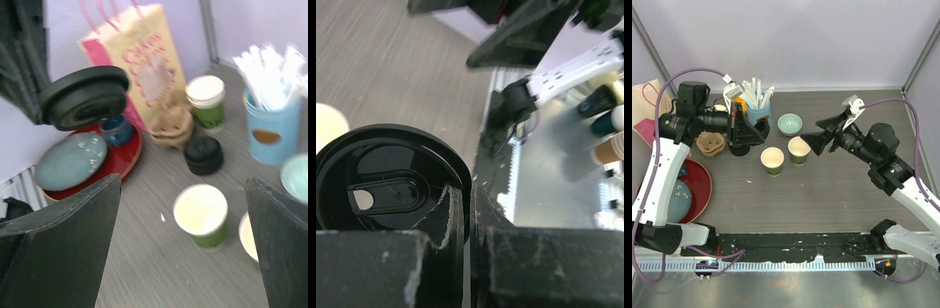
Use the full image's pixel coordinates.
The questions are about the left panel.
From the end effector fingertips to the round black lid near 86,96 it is 10.9 centimeters.
